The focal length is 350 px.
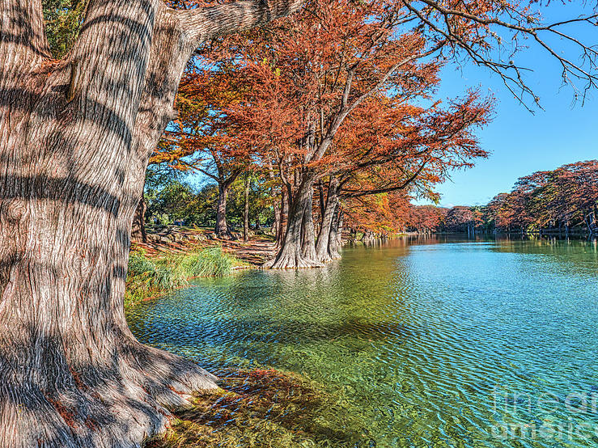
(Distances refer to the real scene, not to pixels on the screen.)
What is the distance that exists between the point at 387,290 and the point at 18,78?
723cm

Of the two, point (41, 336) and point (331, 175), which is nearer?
point (41, 336)

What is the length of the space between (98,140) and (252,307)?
455cm

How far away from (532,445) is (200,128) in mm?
12036

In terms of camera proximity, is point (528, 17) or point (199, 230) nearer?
point (528, 17)

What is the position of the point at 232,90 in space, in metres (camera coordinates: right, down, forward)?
(-2.34, -4.64, 12.04)

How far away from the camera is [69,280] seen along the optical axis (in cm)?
205

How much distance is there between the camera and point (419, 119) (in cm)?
1246

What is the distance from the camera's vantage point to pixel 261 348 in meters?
4.04

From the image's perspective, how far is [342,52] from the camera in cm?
1172

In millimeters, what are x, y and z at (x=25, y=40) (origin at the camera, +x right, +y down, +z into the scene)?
(-1793, -1200, 2169)

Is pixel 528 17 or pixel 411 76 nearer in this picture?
pixel 528 17

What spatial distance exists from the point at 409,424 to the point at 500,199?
7496 cm

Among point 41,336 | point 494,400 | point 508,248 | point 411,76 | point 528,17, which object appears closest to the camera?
point 41,336

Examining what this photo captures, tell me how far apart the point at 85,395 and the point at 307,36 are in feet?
35.2

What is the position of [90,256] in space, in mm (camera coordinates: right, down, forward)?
(-1348, 212, 2163)

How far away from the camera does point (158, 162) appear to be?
14866 mm

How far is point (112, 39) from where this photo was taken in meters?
2.23

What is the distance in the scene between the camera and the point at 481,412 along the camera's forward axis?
253 centimetres

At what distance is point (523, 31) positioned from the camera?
4.55 m

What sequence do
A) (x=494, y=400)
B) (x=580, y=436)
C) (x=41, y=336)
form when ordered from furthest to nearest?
(x=494, y=400) → (x=580, y=436) → (x=41, y=336)

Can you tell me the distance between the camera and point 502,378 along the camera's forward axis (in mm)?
3151

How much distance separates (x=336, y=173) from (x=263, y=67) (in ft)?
19.8
